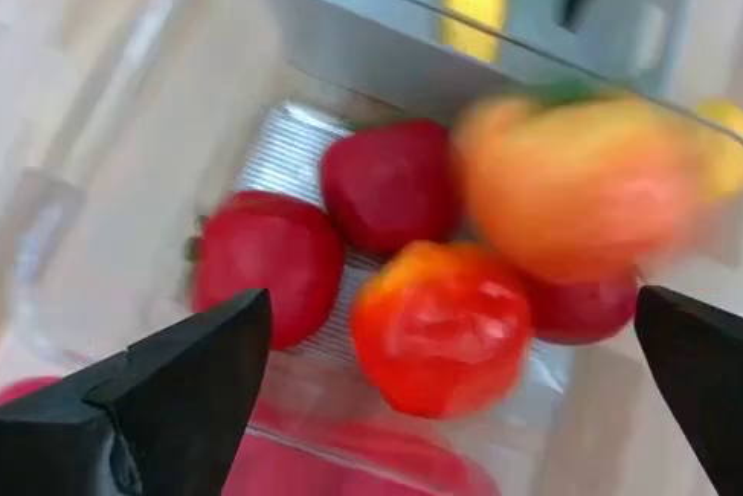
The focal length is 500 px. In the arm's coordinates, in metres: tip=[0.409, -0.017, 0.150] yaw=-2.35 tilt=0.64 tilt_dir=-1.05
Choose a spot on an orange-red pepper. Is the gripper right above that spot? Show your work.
Orange-red pepper: at (440, 315)
Where the gripper would land: (398, 332)
Gap right in the image ≈ 0.015 m
Gap up in the image ≈ 0.006 m
Image right, in the arm's axes = (cos(yaw), sin(yaw)) = (cos(-2.35), sin(-2.35)) = (-0.703, -0.711)
Image up, in the arm's axes = (-sin(yaw), cos(yaw)) = (0.711, -0.703)
Move = gap right · image right + gap up · image up = 0.015 · (-0.703, -0.711) + 0.006 · (0.711, -0.703) = (-0.006, -0.015) m
Goal = tip + move = (0.409, -0.017) + (-0.006, -0.015) = (0.403, -0.032) m
Distance to move = √((-0.006)² + (-0.015)²) = 0.016 m
Lined up (within 0.02 m)? 0.016 < 0.02, so yes
